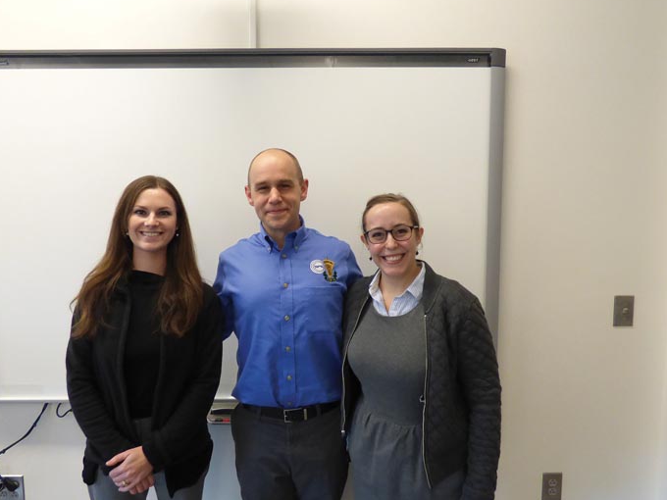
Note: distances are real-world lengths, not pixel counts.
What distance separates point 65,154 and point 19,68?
35 cm

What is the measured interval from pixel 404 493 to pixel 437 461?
0.45 ft

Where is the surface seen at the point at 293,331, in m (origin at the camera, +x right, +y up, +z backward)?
(-0.12, -0.25, -1.27)

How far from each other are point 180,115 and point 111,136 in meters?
0.28

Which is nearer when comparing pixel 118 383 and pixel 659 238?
pixel 118 383

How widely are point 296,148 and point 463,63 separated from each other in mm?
697

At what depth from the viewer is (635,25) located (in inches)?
63.6

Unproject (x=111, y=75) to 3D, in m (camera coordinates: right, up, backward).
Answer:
(-0.83, 0.65, -1.54)

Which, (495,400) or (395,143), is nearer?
(495,400)

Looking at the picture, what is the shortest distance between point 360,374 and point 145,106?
1.24 meters

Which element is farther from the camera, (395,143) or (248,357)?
(395,143)

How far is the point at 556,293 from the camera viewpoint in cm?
169

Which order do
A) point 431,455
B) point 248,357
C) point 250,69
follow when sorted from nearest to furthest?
point 431,455, point 248,357, point 250,69

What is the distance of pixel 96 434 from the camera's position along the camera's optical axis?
1.16 m

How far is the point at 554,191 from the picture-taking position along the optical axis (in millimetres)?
1656

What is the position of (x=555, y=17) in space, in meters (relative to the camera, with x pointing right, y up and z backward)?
(0.84, 0.88, -1.60)

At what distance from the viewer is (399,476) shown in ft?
3.75

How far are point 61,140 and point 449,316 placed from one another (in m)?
1.53

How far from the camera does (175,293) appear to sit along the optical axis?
1197 millimetres

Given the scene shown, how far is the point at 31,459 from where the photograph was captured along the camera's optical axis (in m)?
1.68

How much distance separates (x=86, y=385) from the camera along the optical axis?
1176 mm

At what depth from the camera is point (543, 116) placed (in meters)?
1.63

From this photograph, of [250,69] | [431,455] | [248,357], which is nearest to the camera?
[431,455]
